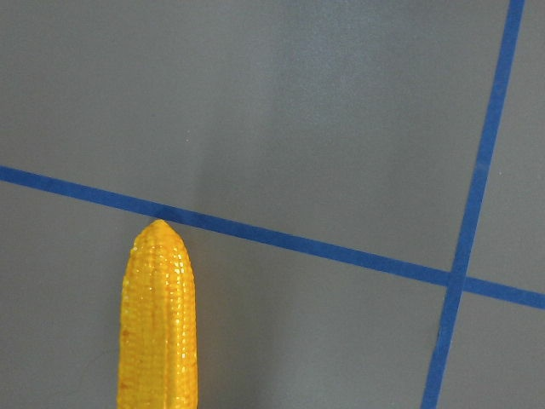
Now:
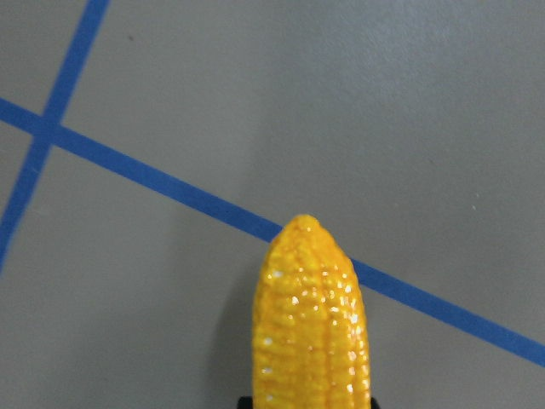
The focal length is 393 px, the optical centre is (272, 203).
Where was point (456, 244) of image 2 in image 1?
[180, 168]
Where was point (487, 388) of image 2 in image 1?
[224, 266]
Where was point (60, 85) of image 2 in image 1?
out of view
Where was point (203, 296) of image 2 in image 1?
[13, 238]
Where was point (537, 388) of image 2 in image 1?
[261, 259]
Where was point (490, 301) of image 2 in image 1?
[212, 203]
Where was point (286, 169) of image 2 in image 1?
[54, 139]
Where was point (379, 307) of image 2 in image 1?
[134, 222]
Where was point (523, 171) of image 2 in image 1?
[216, 108]
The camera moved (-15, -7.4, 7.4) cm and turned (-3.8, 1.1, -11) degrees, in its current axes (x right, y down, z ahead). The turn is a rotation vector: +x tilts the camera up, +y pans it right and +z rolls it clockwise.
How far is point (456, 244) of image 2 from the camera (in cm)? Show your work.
Match in image 1: (180, 168)
Lens distortion: small
Corrected for the turn = (180, 168) rotated by (3.8, -1.1, 11) degrees = (182, 124)
Shift in x = 182 - 456 = -274 px
Pixels from centre = 182 - 272 = -90 px
Depth = (focal length · move right - pixels from centre · move ahead) / shift = (393 · (-15) - (-90) · 7.4) / (-274) = (-5895 - (-666)) / (-274) = -5229 / (-274) = 19.1 cm
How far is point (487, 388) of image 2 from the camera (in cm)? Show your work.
Match in image 1: (224, 266)
Lens distortion: small
Corrected for the turn = (224, 266) rotated by (3.8, -1.1, 11) degrees = (208, 229)
Shift in x = 208 - 487 = -279 px
Pixels from centre = 208 - 272 = -64 px
Depth = (focal length · move right - pixels from centre · move ahead) / shift = (393 · (-15) - (-64) · 7.4) / (-279) = (-5895 - (-473.6)) / (-279) = -5421.4 / (-279) = 19.4 cm
